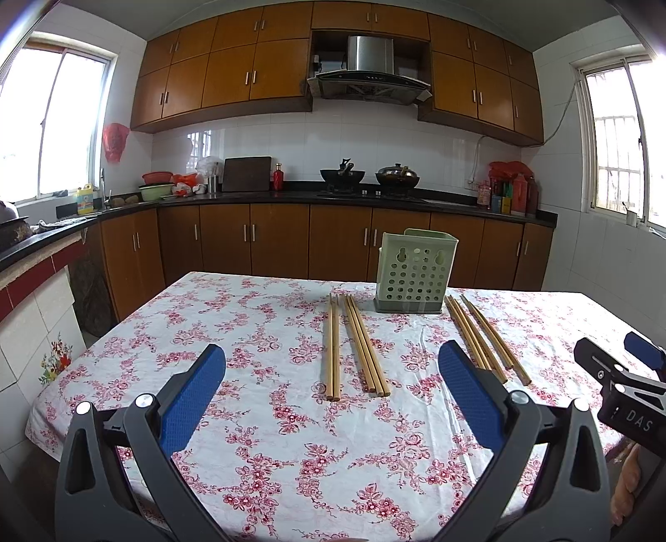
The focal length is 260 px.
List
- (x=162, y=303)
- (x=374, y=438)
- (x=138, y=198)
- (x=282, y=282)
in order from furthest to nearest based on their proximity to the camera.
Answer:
(x=138, y=198), (x=282, y=282), (x=162, y=303), (x=374, y=438)

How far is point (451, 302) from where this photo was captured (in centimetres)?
49.1

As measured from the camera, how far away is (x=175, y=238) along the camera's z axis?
5.136 ft

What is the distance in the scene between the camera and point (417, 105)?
5.695 ft

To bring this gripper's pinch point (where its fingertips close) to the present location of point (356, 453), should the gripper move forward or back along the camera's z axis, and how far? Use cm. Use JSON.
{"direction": "forward", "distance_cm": 5.2}

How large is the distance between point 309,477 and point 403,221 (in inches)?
58.79

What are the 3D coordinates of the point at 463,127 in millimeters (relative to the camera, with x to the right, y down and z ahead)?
(1101, -1197, 1704)

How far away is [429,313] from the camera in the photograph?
441mm

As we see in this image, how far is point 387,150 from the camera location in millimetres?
1878

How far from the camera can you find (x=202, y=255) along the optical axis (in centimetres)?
159.8

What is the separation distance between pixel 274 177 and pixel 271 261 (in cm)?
73.4

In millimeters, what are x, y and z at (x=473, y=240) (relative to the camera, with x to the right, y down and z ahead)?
(936, -201, 1522)

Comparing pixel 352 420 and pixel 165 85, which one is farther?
pixel 165 85

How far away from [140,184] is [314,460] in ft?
8.591

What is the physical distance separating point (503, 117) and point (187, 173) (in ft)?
8.948

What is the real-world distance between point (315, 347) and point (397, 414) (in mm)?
148

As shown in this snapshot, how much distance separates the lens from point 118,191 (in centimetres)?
154.3

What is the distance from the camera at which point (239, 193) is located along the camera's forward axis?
5.847 ft

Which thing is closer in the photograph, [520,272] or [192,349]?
[192,349]

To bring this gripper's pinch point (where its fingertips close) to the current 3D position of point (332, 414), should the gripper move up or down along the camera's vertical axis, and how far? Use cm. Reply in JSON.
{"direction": "down", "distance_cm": 10.7}

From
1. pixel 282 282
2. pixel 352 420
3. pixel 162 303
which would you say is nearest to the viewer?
pixel 352 420

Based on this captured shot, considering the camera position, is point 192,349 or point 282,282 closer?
point 192,349

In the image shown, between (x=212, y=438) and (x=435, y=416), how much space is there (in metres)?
0.219

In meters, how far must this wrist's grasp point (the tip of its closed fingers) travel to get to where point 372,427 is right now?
0.146

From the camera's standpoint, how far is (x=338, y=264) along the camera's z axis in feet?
5.254

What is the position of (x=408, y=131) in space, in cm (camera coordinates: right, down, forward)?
(62.3, -113.7, 182.2)

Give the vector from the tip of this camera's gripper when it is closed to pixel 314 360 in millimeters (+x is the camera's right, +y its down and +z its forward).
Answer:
(-22, 78, 179)
